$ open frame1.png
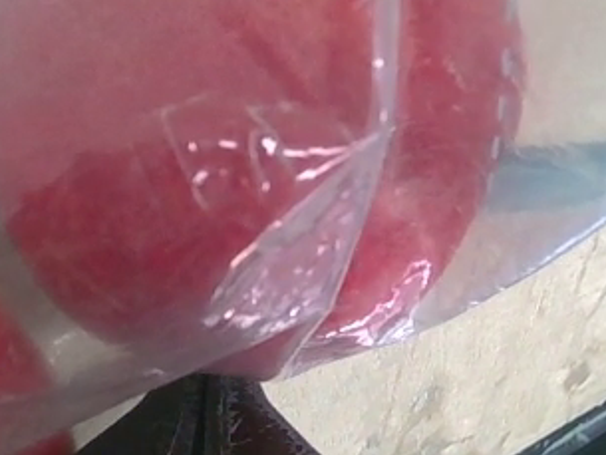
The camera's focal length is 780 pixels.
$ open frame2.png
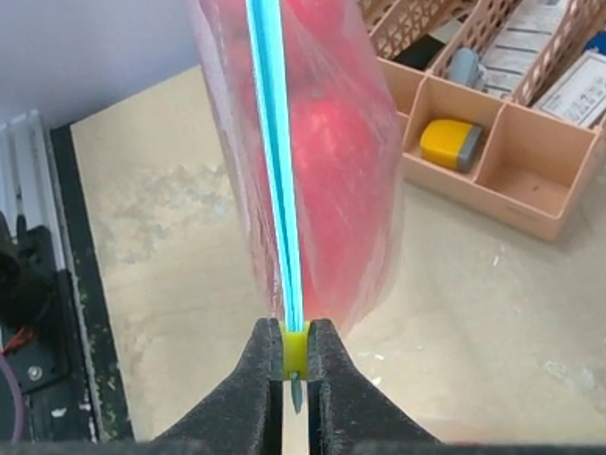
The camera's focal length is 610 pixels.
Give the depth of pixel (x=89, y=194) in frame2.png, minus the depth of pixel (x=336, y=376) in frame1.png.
21.0 inches
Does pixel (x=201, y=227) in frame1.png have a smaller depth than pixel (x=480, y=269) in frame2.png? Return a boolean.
true
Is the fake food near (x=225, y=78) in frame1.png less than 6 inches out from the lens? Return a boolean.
true
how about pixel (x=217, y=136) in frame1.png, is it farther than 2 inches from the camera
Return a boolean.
true
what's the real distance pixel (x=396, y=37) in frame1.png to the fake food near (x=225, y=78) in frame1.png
1.0 inches
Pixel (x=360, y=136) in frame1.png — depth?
4.4 inches
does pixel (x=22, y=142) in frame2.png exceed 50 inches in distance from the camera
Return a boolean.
false
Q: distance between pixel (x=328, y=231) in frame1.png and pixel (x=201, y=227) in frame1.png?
0.8 inches
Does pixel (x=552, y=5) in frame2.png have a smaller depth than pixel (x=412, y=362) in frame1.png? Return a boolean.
false
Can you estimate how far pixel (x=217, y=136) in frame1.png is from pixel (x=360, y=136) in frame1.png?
0.8 inches
